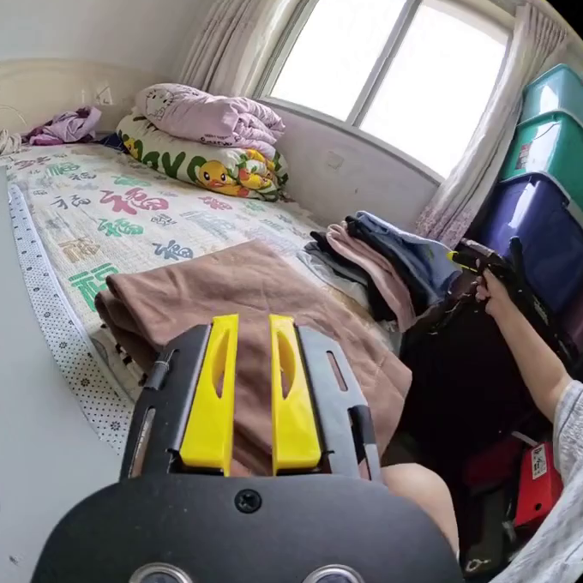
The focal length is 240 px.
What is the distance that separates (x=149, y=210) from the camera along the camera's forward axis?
61.9cm

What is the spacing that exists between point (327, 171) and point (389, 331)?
3.694 ft

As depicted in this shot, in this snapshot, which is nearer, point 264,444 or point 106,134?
point 264,444

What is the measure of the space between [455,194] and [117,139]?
2.02m

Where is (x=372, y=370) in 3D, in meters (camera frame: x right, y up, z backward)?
(0.134, -0.125, -0.366)

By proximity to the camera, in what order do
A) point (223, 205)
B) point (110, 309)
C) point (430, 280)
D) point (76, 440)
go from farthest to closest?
1. point (223, 205)
2. point (430, 280)
3. point (110, 309)
4. point (76, 440)

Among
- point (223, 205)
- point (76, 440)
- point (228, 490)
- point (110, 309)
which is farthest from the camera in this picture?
point (223, 205)

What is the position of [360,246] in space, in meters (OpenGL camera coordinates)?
(0.233, 0.151, -0.790)

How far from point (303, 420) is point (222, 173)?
45.18 inches

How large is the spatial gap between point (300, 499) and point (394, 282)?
74.6 centimetres

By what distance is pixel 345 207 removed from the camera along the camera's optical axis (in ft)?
4.73

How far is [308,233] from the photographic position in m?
1.12

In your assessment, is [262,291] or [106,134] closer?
[262,291]

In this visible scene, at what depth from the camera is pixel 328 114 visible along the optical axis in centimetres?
146.8

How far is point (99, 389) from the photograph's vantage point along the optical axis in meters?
0.19

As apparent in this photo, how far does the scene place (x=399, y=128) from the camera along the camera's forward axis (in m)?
1.29

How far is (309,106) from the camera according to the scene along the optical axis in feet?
4.94

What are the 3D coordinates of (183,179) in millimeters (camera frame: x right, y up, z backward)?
(-493, 544, -1001)

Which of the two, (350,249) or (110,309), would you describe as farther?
(350,249)

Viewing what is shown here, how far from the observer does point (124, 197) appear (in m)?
0.62

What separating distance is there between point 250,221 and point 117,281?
72.9cm

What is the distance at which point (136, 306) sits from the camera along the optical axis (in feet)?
0.77

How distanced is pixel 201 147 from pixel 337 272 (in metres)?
0.86
